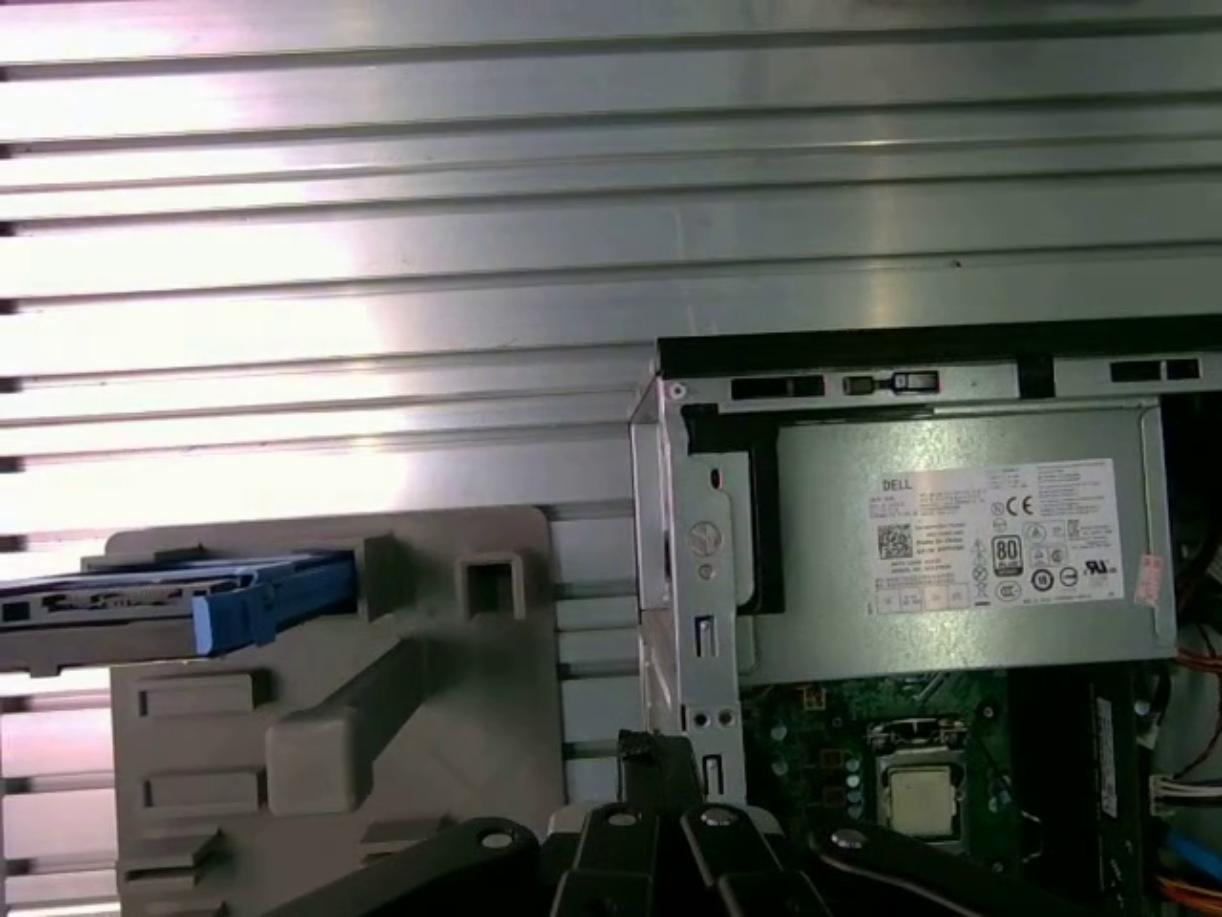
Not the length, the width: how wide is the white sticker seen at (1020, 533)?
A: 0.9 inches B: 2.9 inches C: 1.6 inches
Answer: C
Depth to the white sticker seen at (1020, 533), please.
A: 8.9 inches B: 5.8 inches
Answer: A
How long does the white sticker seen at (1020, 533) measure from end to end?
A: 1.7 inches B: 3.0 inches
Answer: B
